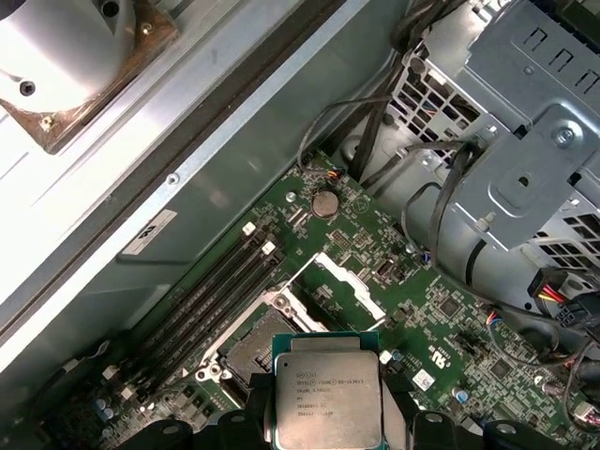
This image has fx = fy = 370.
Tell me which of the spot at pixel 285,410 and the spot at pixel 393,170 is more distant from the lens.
the spot at pixel 393,170
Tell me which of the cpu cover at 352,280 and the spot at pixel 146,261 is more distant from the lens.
the cpu cover at 352,280
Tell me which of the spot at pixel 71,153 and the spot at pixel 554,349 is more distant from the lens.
the spot at pixel 71,153
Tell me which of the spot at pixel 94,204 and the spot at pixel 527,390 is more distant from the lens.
the spot at pixel 94,204
